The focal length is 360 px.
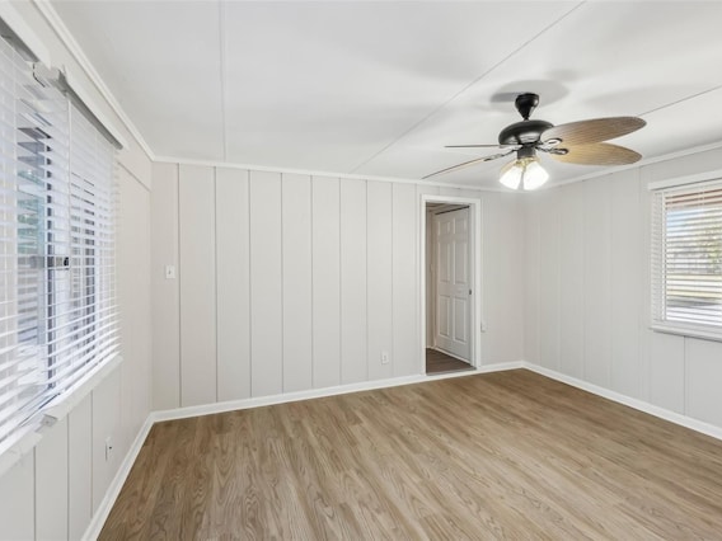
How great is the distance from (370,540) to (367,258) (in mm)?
2618

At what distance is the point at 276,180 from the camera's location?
3603 millimetres

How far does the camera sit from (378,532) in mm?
1839

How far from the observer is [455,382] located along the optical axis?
13.4 ft

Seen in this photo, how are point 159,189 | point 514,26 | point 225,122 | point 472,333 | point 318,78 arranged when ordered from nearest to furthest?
point 514,26 → point 318,78 → point 225,122 → point 159,189 → point 472,333

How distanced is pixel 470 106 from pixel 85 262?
7.54ft

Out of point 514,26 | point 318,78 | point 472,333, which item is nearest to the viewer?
point 514,26

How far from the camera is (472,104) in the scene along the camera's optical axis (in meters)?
2.12

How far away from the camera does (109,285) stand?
2097mm

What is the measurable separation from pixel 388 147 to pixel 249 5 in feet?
5.66

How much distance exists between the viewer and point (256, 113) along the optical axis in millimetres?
2315

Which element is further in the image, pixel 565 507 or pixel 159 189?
pixel 159 189

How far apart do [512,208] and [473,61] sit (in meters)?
3.27

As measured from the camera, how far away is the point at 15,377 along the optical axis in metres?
1.15

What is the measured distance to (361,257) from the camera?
392cm

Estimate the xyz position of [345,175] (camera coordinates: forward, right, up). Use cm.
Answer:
(383, -16, 101)

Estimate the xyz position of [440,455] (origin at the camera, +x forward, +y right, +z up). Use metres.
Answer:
(2.56, 0.58, -1.34)

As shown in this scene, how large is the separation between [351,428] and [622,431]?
2232 mm

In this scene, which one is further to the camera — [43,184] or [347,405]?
[347,405]

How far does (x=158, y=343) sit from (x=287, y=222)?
159 cm

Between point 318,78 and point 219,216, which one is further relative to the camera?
point 219,216

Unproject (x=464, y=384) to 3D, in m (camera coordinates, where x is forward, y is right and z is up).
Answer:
(4.04, 1.20, -1.30)

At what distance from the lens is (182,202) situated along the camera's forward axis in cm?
333
